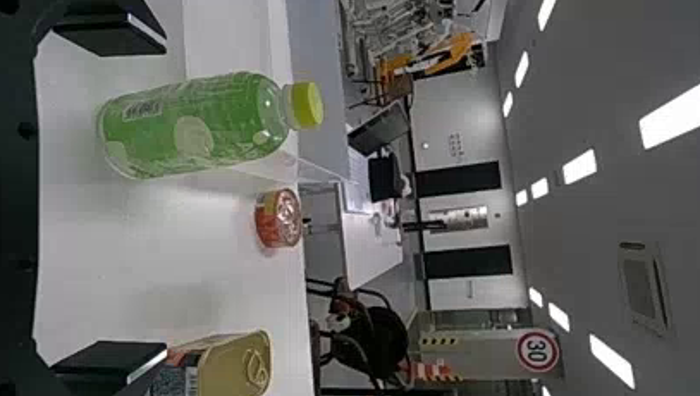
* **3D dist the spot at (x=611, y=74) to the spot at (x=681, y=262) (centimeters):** 194
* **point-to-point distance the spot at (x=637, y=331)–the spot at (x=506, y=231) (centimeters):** 415
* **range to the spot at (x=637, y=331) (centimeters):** 373
